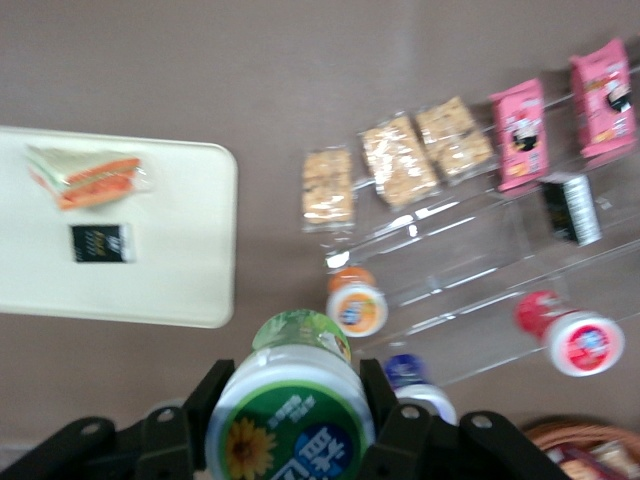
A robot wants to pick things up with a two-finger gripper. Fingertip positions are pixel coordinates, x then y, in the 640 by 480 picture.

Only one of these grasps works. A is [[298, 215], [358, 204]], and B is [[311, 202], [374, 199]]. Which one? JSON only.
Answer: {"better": "A", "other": "finger_hits_object"}

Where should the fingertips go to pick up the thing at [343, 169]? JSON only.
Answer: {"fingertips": [[297, 188], [359, 188]]}

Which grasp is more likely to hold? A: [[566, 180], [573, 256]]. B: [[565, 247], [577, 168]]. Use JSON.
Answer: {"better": "B", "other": "finger_hits_object"}

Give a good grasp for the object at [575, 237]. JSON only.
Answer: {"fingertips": [[536, 216], [593, 194]]}

